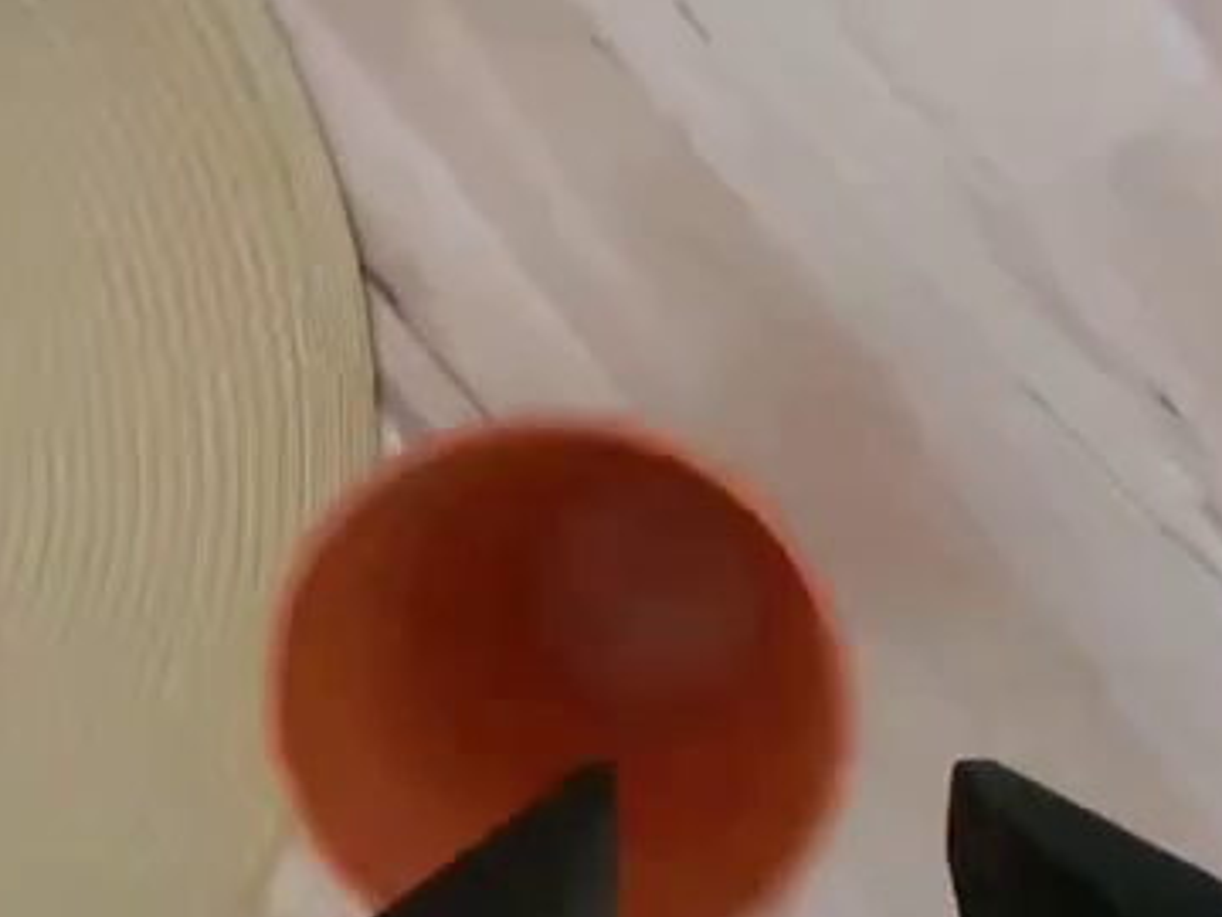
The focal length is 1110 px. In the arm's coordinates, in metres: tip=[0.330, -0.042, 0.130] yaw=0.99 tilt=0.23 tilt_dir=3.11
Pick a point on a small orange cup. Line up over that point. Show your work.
Small orange cup: at (554, 657)
Where the gripper would land: (800, 622)
Error right in the image ≈ -0.049 m
Error up in the image ≈ -0.008 m
Image right, in the arm's axes = (cos(yaw), sin(yaw)) = (cos(0.99), sin(0.99)) = (0.549, 0.836)
Image up, in the arm's axes = (-sin(yaw), cos(yaw)) = (-0.836, 0.549)
Move = error right × image right + error up × image up = -0.049 × (0.549, 0.836) + (-0.008) × (-0.836, 0.549) = (-0.020, -0.045) m
Goal = tip + move = (0.330, -0.042) + (-0.020, -0.045) = (0.310, -0.087) m
Length of the move = √((-0.020)² + (-0.045)²) = 0.049 m
Lined up before the move (within 0.02 m)? 0.049 ≥ 0.02, so no
